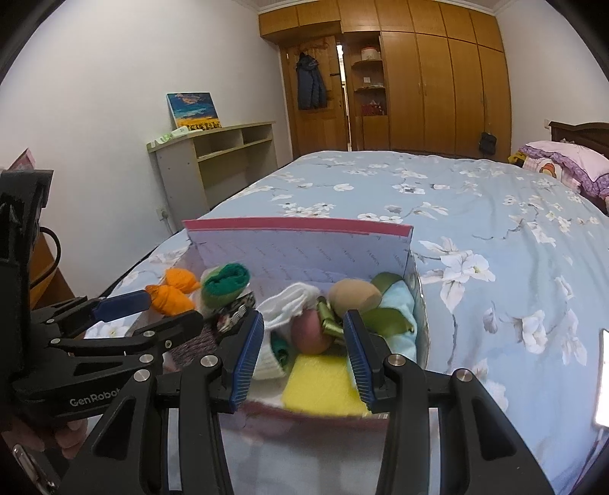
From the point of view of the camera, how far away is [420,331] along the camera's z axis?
0.544ft

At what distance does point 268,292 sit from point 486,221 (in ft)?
1.534

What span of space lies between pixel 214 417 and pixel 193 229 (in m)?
0.271

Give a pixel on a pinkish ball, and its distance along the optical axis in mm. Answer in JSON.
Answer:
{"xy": [312, 335], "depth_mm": 185}

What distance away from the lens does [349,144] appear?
2.953 meters

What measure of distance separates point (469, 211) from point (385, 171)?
0.382m

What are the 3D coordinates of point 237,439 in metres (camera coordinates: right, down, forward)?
(-0.057, 0.156, 0.148)

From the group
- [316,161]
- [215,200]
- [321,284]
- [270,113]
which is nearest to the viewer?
[321,284]

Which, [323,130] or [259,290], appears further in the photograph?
[323,130]

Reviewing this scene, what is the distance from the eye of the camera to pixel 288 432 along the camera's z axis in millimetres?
153

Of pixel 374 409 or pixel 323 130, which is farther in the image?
pixel 323 130

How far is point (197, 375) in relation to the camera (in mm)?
67

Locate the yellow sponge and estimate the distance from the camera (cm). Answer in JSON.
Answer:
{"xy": [324, 388], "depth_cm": 15.9}

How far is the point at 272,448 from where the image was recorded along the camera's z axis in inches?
5.57

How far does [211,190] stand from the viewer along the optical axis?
71.12 inches

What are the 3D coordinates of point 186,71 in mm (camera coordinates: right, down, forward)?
(-940, -1460, 1252)

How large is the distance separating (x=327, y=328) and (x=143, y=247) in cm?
154.3

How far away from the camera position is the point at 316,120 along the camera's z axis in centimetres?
292.4

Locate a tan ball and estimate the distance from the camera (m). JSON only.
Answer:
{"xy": [353, 295], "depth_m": 0.193}

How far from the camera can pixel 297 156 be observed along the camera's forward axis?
3.381m
